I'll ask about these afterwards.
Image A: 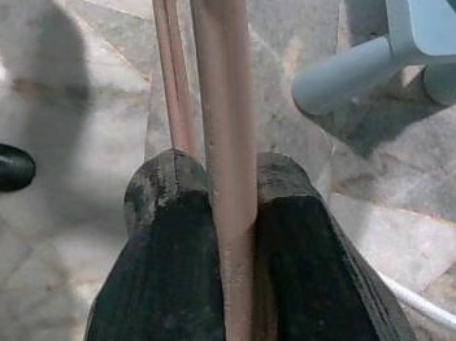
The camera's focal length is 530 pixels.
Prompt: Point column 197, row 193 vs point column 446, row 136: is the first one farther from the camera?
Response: no

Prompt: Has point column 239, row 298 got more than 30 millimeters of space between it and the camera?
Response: yes

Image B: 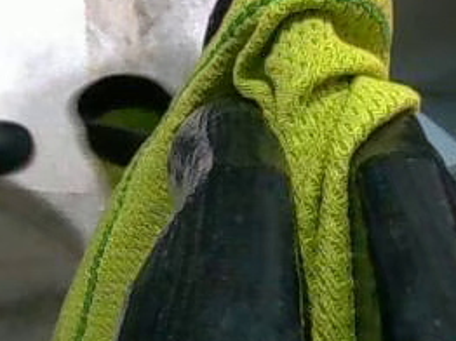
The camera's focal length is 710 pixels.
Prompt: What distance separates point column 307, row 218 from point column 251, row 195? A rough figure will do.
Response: approximately 9 millimeters

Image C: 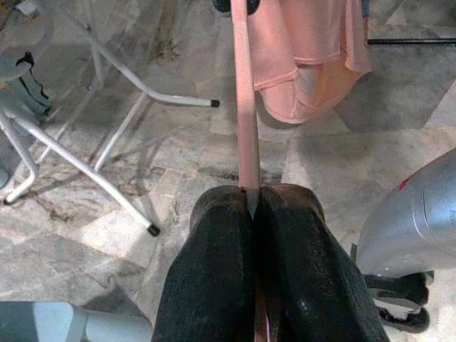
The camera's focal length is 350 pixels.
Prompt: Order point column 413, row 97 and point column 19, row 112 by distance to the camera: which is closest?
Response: point column 19, row 112

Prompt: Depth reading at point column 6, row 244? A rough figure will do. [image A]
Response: approximately 736 millimeters

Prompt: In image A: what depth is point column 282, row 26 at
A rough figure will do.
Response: approximately 876 millimeters

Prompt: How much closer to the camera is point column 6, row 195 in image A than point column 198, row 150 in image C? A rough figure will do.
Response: 403 millimeters

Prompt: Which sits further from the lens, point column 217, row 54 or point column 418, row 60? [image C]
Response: point column 217, row 54

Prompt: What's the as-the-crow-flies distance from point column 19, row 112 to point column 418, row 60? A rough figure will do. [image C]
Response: approximately 1217 millimeters

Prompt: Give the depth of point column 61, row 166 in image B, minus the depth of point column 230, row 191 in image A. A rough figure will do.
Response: 812 millimeters

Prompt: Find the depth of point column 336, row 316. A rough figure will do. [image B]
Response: approximately 67 millimeters

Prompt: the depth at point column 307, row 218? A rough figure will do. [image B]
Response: approximately 72 millimeters

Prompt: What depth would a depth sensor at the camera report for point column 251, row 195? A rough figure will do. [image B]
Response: approximately 65 millimeters

